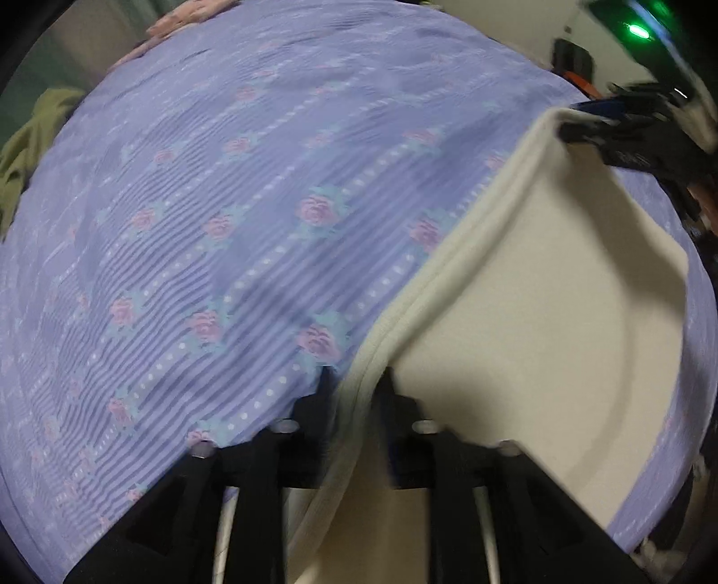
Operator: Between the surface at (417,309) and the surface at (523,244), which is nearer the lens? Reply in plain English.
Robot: The surface at (417,309) is nearer the lens.
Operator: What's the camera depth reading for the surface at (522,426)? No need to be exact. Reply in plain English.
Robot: Depth: 5 inches.
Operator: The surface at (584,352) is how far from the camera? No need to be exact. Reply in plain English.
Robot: Roughly 5 inches from the viewpoint.
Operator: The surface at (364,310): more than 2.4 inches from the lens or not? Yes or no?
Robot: yes
